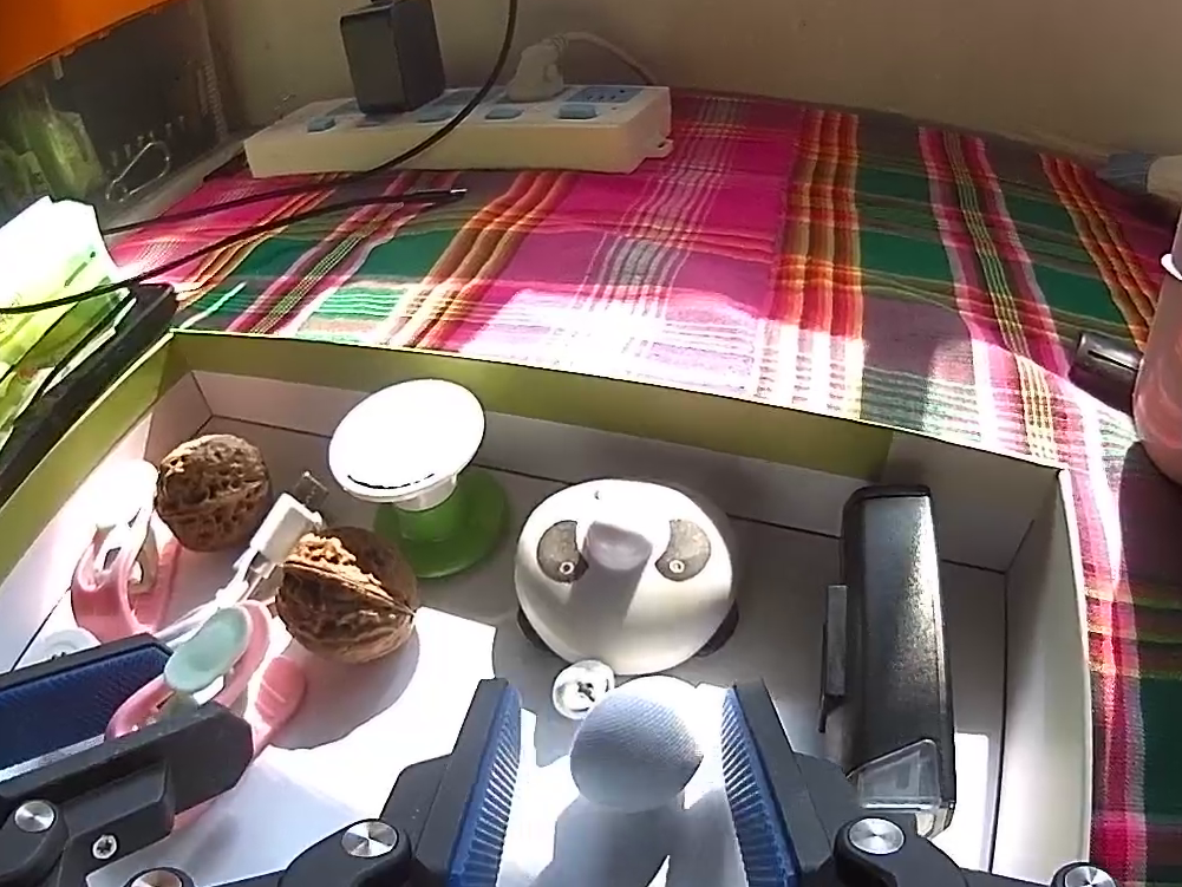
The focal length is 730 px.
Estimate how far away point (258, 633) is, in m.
0.132
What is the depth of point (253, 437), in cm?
20.1
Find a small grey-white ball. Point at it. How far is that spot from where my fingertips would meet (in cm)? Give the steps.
Where the fingertips would meet: pixel (619, 717), depth ≈ 12.9 cm
Small grey-white ball: pixel (634, 745), depth ≈ 11.1 cm
Ahead = object depth - fingertip depth = 11.1 - 12.9 = -1.8 cm
Right of the fingertips ≈ 0.2 cm
Down from the fingertips ≈ 0.0 cm
Distance = √(ahead² + right² + down²) = √((-1.8)² + 0.2² + 0.0²) = 1.8 cm
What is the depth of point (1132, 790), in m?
0.115
